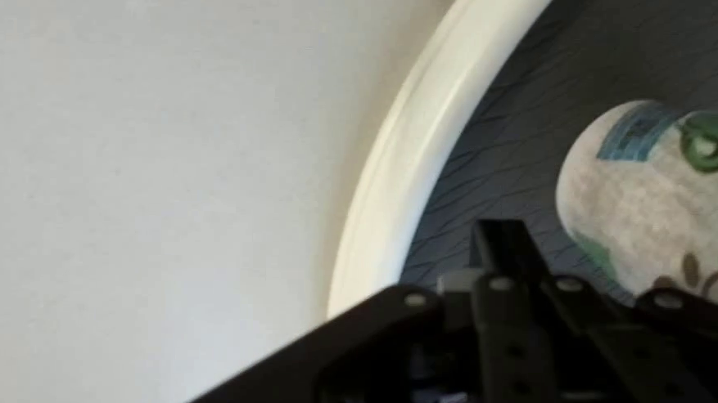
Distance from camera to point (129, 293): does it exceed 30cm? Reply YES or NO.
NO
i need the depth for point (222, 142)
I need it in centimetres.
19.7
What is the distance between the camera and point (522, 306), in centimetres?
11.9
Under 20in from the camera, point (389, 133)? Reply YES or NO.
YES
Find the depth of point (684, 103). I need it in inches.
9.0
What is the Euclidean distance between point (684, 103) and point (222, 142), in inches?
6.9
